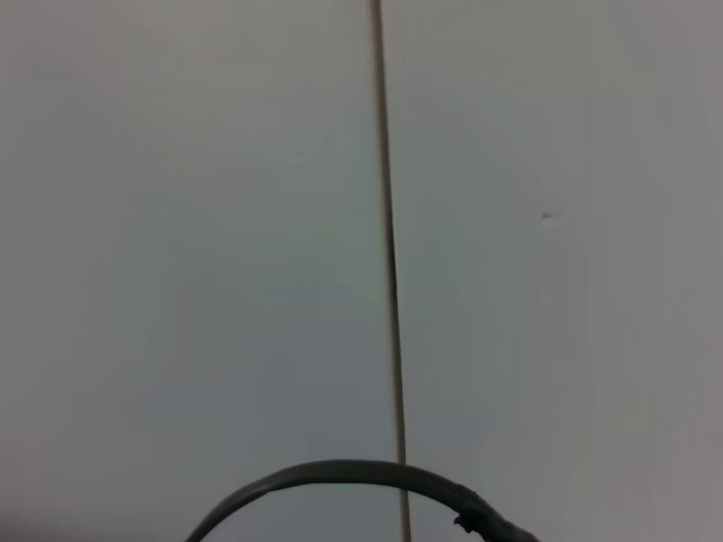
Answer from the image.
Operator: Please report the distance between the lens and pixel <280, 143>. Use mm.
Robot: 354
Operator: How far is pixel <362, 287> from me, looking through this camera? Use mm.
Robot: 355
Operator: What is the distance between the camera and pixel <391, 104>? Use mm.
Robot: 328
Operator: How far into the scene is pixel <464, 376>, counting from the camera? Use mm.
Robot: 347
